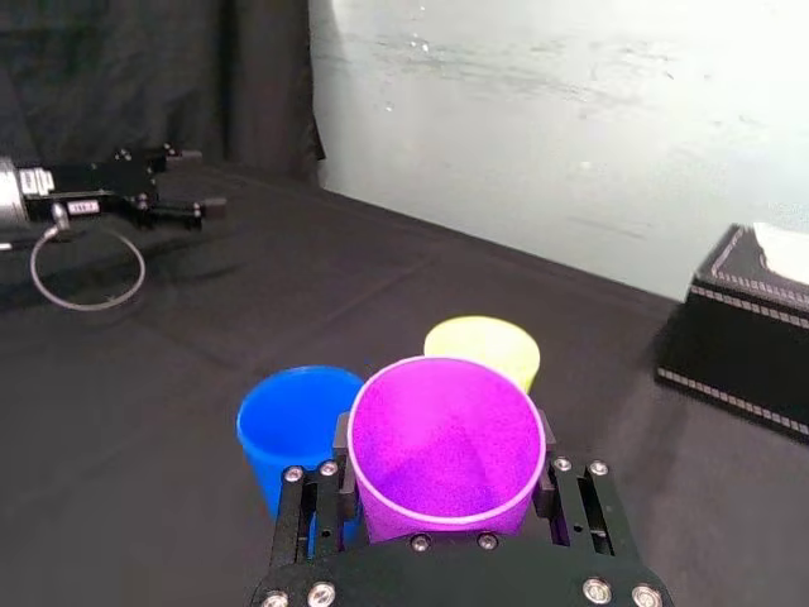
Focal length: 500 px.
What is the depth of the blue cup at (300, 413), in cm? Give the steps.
True span ≈ 6.6 cm
Endpoints: (252, 465), (342, 369)
Apparent span = √((342 − 252)² + (465 − 369)²) = 132 px
Depth = focal length × true span ÷ apparent span = 500 × 6.6 ÷ 132 = 25.0 cm
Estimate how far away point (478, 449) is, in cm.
18.8
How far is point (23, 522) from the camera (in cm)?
27.0
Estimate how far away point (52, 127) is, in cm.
72.9
